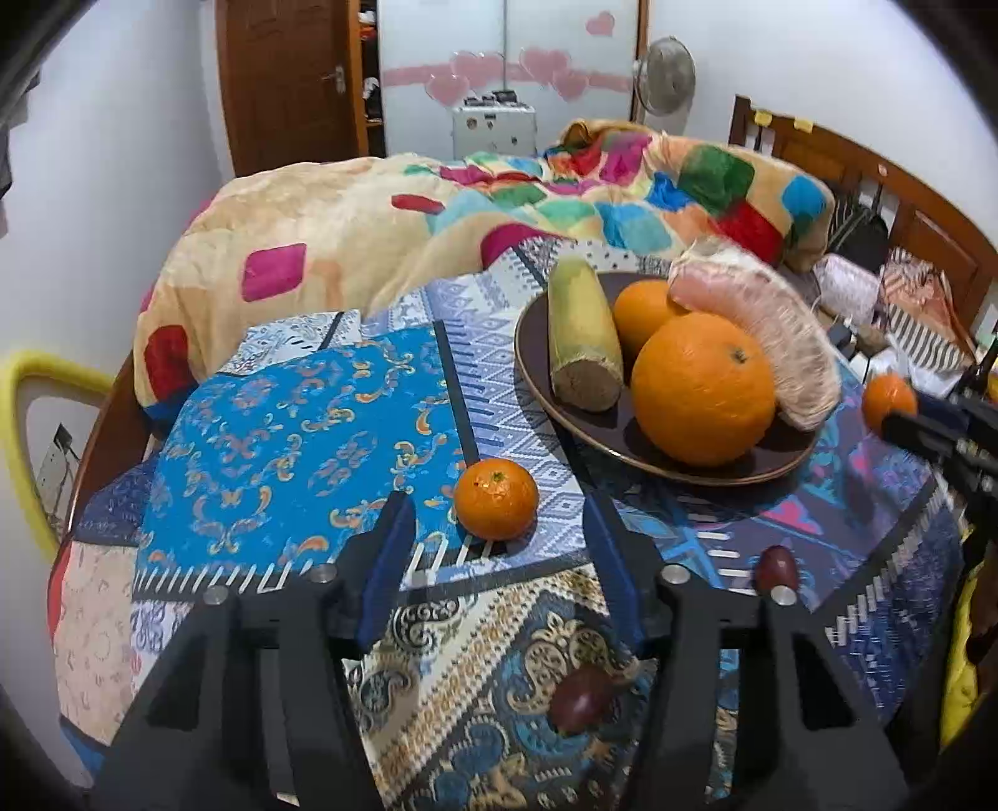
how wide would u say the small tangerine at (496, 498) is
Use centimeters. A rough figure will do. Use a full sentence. Edge to edge, the small tangerine at (496, 498) spans 3 centimeters.
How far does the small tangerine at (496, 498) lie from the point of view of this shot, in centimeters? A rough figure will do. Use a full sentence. The range from the camera to the small tangerine at (496, 498) is 14 centimeters.
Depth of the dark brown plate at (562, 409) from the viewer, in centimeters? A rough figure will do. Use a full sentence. The dark brown plate at (562, 409) appears at a camera distance of 18 centimeters.
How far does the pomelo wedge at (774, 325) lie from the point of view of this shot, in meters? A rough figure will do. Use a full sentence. Measured from the camera, the pomelo wedge at (774, 325) is 0.15 meters away.
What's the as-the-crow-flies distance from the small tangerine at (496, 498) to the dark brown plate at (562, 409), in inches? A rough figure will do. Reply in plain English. Straight-line distance, the small tangerine at (496, 498) to the dark brown plate at (562, 409): 2 inches.
